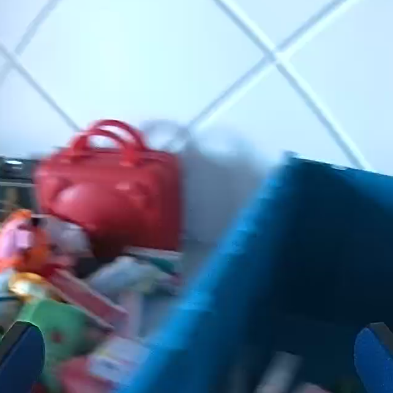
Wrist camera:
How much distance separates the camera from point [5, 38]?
76.4 centimetres.
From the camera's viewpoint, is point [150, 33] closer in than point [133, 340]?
Nope.
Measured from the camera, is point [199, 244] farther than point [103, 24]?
Yep.
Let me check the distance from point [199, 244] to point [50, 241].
35.6 centimetres.
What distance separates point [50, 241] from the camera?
65.6 centimetres.
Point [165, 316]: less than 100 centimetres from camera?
Yep.
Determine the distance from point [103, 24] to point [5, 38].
26.3 centimetres.
